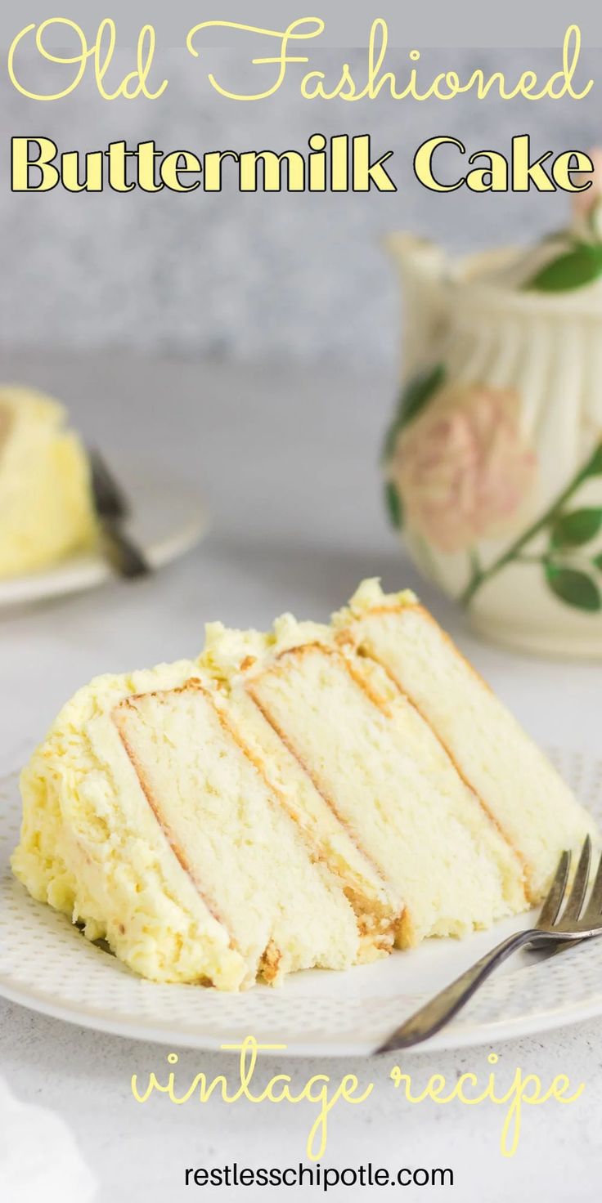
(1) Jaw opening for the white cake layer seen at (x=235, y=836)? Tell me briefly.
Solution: Somewhere near 0.022 m.
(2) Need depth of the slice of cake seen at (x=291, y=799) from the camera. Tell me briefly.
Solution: Close to 0.473 m.
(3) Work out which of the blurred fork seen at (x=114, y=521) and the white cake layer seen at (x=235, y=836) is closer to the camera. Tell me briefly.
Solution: The white cake layer is closest.
